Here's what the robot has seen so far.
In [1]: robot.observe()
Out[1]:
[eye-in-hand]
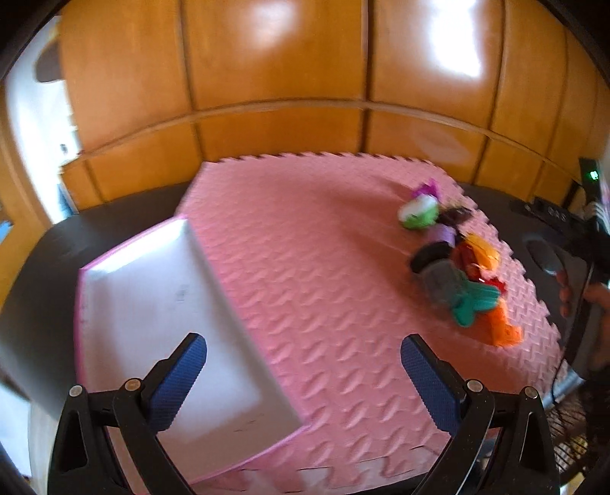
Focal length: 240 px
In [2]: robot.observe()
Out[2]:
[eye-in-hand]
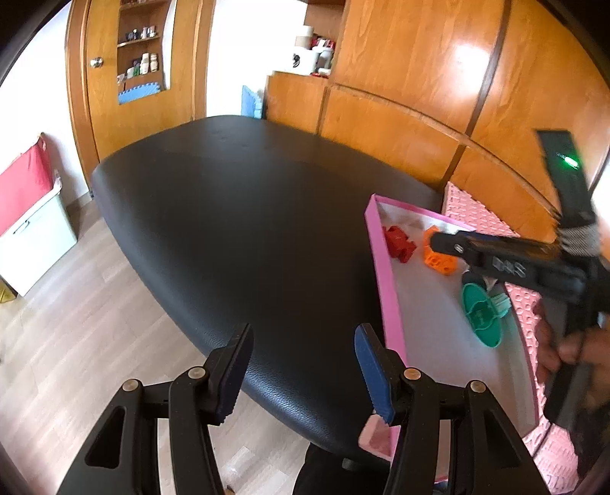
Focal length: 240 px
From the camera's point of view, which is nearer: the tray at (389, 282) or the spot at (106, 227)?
the tray at (389, 282)

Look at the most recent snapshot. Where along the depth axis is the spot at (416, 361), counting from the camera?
roughly 173 millimetres

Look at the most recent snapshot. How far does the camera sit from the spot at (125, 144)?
roughly 1053 millimetres

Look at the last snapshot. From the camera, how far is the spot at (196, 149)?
roughly 452 millimetres

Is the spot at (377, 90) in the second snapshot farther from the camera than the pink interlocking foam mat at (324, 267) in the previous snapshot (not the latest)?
yep

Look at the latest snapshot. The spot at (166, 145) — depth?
roughly 462 millimetres

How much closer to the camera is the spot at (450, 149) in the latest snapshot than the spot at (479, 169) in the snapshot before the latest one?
85 millimetres

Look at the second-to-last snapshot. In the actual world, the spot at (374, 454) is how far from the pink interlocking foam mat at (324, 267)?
roughly 209 millimetres

